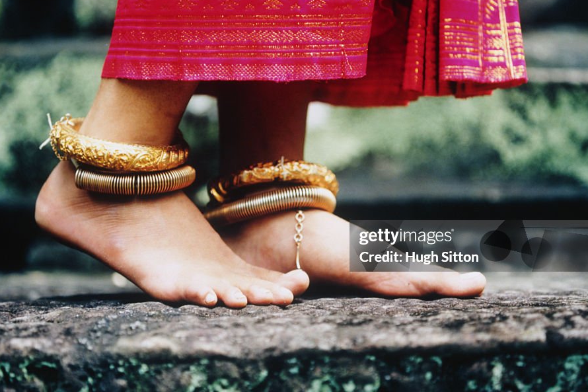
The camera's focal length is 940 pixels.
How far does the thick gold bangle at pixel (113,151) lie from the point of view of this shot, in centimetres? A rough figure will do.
74
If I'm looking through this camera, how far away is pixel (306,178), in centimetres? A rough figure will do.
81
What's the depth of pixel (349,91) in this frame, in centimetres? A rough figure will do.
89
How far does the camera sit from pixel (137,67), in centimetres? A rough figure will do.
71
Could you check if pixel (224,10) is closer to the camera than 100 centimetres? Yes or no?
yes
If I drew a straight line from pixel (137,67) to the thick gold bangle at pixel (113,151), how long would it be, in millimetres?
72
